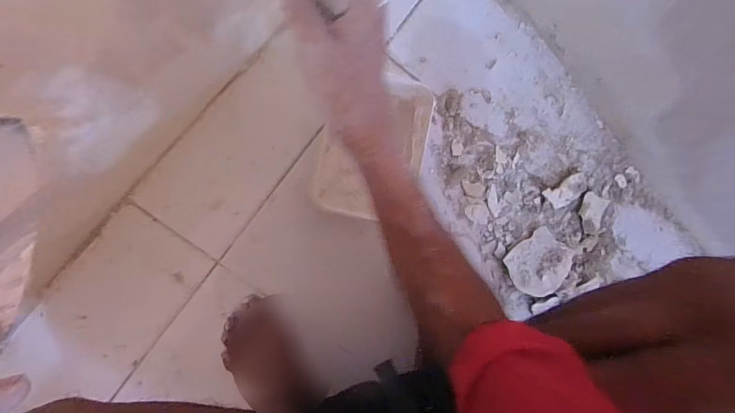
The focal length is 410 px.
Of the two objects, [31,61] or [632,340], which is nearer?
[31,61]

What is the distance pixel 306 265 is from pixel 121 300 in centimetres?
27.1

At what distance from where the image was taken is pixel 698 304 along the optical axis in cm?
39.4

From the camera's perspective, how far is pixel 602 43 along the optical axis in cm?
60.3

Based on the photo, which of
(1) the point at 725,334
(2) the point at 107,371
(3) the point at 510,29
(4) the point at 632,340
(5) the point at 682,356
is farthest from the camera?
(3) the point at 510,29

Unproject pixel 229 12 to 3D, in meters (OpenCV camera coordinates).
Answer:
(-0.149, -0.211, 0.445)

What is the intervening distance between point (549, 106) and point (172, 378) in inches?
28.51

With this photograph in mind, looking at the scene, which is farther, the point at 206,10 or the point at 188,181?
the point at 188,181

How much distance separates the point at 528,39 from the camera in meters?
0.673

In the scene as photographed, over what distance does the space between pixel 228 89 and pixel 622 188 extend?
659mm

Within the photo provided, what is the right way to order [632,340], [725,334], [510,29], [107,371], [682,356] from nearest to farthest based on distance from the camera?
[725,334] → [682,356] → [632,340] → [107,371] → [510,29]

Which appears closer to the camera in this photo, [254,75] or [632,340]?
[632,340]

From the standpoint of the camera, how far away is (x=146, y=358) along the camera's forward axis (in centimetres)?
59.5

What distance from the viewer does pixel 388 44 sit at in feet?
2.087

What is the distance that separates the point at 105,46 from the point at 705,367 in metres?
0.629

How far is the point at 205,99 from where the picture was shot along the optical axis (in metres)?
0.583

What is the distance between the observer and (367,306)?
0.561 meters

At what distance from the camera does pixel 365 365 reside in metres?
0.552

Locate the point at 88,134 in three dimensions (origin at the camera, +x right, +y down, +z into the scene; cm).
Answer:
(-26.2, -6.8, 38.6)

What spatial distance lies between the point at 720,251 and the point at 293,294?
68.7 centimetres

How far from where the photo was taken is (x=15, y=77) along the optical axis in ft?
0.845

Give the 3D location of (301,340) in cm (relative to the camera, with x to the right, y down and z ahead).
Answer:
(-9.4, 19.2, 58.6)

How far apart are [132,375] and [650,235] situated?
0.851 metres
